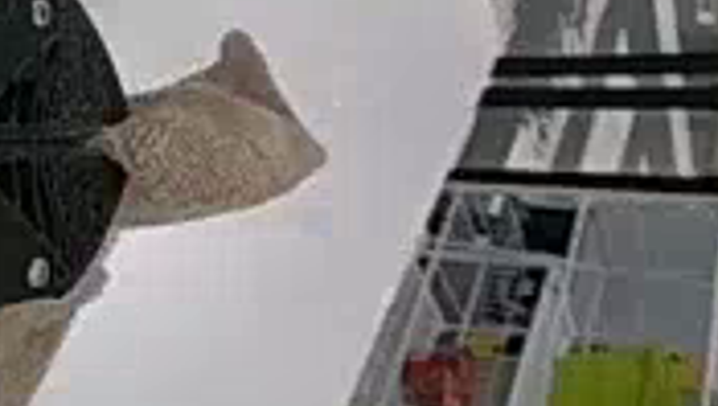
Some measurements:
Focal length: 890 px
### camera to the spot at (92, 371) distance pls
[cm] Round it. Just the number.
41

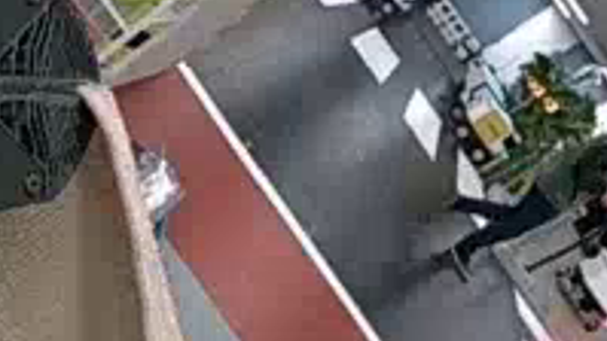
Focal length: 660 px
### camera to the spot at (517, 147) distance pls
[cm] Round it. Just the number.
861

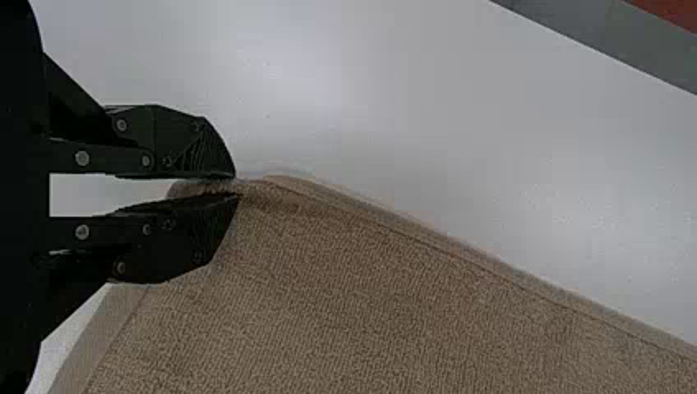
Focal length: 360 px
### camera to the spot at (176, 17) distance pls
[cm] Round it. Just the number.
24

